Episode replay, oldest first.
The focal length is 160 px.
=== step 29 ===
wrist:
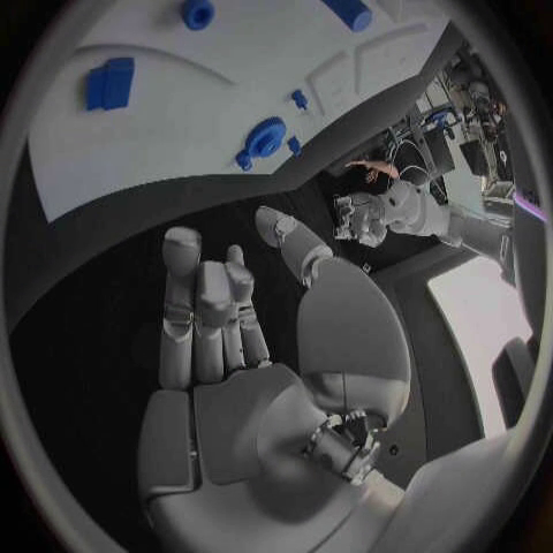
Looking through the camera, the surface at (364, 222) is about 29.7 cm away.
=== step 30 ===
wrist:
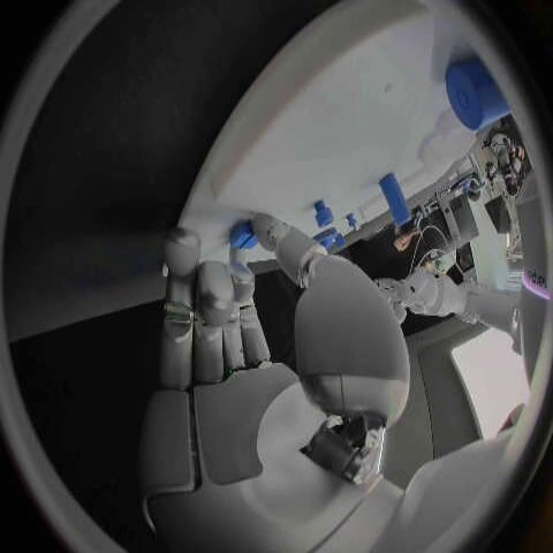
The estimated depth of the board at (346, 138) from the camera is 5.4 cm.
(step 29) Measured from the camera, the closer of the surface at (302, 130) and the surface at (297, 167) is the surface at (302, 130).
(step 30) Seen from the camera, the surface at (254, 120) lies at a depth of 4.3 cm.
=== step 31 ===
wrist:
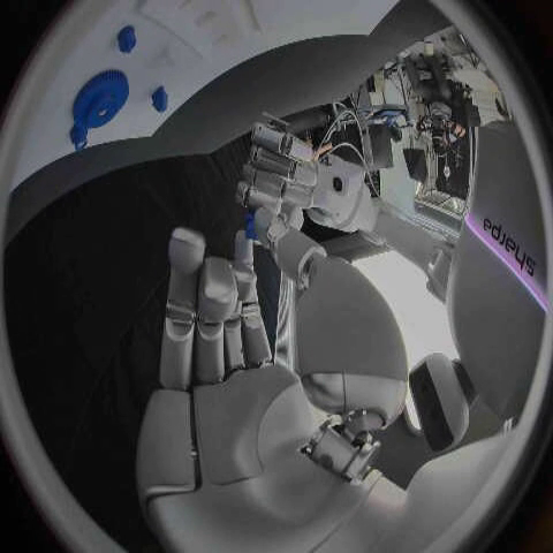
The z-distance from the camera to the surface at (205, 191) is 105.4 cm.
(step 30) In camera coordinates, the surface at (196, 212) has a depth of 8.2 cm.
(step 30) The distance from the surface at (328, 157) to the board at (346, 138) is 1.1 cm.
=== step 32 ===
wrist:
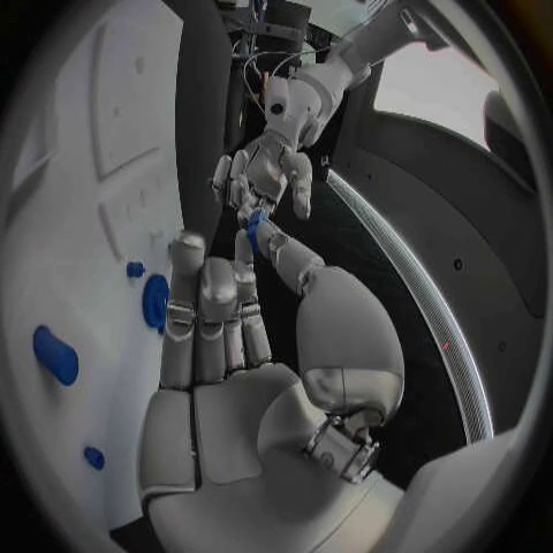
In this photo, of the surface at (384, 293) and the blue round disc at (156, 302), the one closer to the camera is the blue round disc at (156, 302).
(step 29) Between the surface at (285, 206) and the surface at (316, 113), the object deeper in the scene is the surface at (285, 206).
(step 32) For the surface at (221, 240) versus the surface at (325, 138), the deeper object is the surface at (325, 138).
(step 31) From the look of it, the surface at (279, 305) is 234.0 cm from the camera.
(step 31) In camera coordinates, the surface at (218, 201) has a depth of 121.1 cm.
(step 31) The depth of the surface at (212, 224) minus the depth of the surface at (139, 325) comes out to 62.9 cm.
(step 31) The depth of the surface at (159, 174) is 63.8 cm.
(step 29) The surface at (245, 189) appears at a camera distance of 37.1 cm.
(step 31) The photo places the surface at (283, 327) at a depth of 204.0 cm.
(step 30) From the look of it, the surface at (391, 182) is 10.1 cm from the camera.
